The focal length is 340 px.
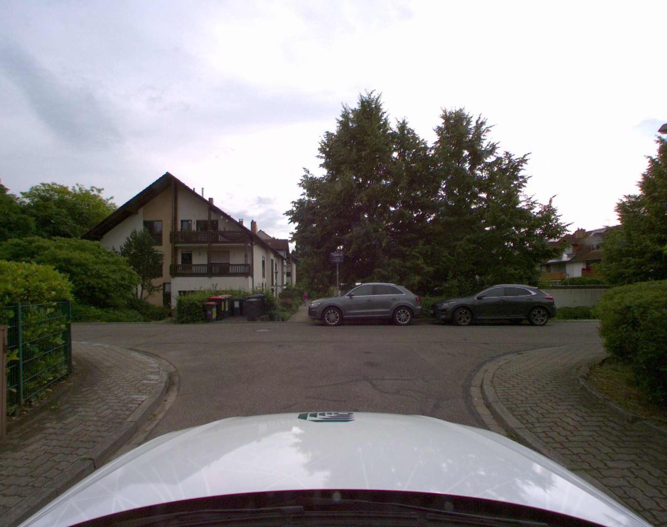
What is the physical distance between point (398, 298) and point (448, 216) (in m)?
7.26

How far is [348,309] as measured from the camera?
1238 cm

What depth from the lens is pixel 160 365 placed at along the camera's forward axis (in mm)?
6186

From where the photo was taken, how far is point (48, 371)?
404 centimetres

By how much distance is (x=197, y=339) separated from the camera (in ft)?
30.8

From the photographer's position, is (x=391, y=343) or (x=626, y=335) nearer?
(x=626, y=335)

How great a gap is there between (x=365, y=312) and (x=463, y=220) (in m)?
8.57

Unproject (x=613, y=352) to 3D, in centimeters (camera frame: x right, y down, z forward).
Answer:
(347, 110, 430)

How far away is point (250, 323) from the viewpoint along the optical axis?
13937mm

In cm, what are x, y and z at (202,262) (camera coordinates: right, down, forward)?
(-1172, -8, 2977)

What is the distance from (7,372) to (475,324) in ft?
41.5

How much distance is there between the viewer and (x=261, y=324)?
44.1ft

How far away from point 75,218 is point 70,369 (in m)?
45.4

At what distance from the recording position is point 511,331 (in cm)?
1060

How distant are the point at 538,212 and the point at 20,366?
18840mm

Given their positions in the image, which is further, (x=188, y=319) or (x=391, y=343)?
(x=188, y=319)

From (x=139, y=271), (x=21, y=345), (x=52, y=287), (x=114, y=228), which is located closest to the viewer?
(x=21, y=345)

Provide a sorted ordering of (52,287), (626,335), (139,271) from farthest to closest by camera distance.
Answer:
(139,271) → (52,287) → (626,335)

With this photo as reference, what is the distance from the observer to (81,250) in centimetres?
1762

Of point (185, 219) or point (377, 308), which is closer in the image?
point (377, 308)

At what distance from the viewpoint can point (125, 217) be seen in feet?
97.0

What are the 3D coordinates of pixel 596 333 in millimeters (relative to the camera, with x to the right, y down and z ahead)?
(3337, 881, 4396)

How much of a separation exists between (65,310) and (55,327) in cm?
43
